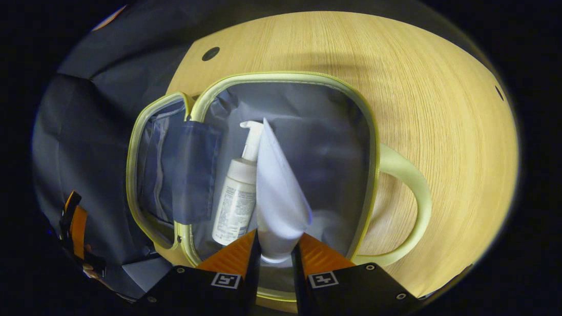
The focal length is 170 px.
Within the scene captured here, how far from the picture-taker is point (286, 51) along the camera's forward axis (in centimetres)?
24.3

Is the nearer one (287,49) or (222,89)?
(222,89)

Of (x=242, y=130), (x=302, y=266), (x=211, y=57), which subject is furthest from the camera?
(x=211, y=57)

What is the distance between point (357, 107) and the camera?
0.457 ft

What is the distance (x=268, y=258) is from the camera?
0.11 m

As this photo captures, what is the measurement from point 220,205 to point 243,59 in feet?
1.01

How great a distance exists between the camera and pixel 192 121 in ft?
0.63

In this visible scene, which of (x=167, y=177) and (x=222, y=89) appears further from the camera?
(x=167, y=177)

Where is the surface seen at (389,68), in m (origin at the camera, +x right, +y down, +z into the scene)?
(0.179, -0.164, 0.185)

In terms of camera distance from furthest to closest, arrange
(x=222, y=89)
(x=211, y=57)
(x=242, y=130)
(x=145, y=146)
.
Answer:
(x=211, y=57), (x=145, y=146), (x=242, y=130), (x=222, y=89)

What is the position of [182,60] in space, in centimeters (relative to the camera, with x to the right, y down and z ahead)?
(-32.1, -37.3, 37.7)

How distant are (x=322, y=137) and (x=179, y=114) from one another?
0.827 ft

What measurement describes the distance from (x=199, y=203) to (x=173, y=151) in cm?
12.6

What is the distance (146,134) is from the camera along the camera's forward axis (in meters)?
0.27

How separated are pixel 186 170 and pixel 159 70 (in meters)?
0.49

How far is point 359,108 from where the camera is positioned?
137 millimetres

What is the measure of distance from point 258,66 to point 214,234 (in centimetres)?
32.0

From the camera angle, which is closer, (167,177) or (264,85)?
(264,85)

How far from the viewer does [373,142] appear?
124mm

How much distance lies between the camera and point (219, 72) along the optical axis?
0.945ft

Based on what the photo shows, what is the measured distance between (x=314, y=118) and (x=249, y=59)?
0.21 metres

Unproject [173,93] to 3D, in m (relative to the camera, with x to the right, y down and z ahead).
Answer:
(-0.185, -0.130, 0.222)

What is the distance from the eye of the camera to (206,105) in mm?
202
